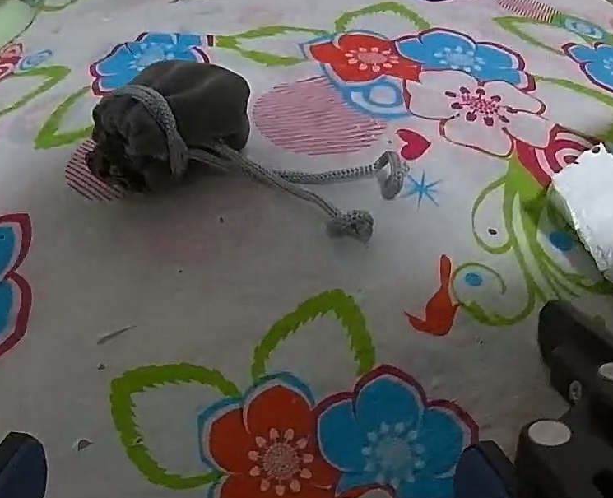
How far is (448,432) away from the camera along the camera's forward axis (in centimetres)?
12.0

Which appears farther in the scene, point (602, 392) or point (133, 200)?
point (133, 200)

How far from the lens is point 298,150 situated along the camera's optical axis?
200mm

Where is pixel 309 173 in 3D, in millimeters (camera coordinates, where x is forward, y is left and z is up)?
(190, -2, 29)

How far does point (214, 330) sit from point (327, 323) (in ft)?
0.108

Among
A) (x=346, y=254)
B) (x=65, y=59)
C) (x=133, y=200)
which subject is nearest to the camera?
(x=346, y=254)

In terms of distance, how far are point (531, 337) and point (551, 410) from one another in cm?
2.4

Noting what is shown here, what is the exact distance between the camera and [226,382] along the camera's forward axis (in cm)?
13.3

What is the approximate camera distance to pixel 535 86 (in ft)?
0.768

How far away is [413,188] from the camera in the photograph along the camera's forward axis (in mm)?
182

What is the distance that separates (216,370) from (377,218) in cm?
7.5

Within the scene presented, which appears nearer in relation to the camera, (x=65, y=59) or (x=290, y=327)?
(x=290, y=327)

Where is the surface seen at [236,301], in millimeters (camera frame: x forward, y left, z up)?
(151, 21, -16)

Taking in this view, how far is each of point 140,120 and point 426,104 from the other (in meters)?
0.127

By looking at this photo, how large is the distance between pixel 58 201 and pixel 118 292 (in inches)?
2.47

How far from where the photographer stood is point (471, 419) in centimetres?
12.2

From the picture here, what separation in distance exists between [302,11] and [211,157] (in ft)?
0.584

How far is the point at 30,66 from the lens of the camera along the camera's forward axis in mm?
295

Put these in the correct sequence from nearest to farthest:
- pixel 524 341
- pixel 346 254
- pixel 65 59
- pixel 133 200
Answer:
pixel 524 341 < pixel 346 254 < pixel 133 200 < pixel 65 59

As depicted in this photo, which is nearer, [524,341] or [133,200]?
[524,341]

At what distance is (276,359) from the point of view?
13.7 cm

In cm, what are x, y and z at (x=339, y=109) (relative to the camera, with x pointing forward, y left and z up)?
(21.9, -1.5, 6.2)

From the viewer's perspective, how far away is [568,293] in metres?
0.148
